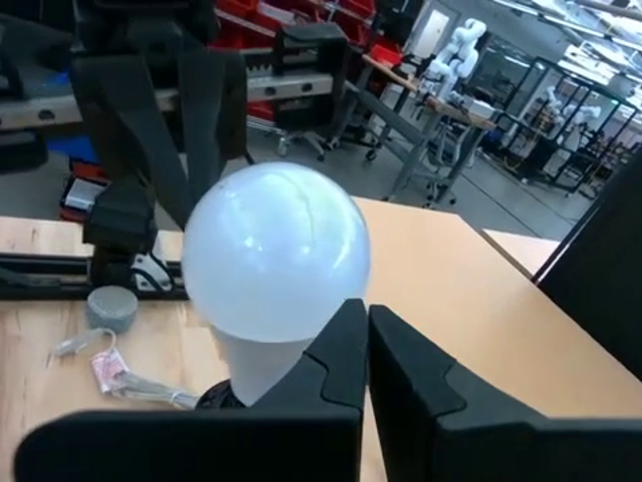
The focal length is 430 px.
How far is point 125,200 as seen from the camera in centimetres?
56.1

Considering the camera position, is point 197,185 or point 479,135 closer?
point 197,185

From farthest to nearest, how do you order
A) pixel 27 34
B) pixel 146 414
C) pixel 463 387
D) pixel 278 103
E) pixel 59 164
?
pixel 27 34 > pixel 59 164 > pixel 278 103 > pixel 463 387 > pixel 146 414

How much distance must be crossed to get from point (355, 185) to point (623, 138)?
13.613ft

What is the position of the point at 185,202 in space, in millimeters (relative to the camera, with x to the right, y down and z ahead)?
(-55, -15, 176)

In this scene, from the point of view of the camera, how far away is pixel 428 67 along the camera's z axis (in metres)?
3.218

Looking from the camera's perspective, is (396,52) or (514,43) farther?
(514,43)

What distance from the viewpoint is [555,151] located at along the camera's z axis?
5860 millimetres

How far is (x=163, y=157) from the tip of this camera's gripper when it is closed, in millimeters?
117

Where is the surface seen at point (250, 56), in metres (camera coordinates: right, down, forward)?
(-0.037, -0.098, 0.231)

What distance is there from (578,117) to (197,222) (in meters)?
6.745

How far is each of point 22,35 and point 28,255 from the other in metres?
2.734

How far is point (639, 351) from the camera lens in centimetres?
110.5

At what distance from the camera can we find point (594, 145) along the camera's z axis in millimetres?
5649

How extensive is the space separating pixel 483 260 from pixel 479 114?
256.0 cm

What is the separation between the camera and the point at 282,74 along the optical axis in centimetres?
24.2

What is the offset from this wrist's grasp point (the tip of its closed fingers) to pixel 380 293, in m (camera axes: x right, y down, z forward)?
(0.113, 0.092, 0.794)

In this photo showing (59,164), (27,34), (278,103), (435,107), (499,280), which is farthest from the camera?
(435,107)

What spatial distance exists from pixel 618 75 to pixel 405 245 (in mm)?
5902

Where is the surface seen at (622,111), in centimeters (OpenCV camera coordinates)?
(382.6, -163.6, 539.6)

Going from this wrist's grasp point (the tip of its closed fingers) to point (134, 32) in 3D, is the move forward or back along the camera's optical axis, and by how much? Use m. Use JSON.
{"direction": "forward", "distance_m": 0.088}

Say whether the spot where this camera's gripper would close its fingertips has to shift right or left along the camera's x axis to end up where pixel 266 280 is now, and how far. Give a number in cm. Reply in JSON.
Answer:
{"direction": "left", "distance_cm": 2.6}

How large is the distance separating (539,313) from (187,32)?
1178 millimetres

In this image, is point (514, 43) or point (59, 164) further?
point (514, 43)

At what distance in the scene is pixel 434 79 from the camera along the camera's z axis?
127.63 inches

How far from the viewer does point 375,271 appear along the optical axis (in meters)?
0.967

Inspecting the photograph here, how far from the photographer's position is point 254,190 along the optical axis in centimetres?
12.7
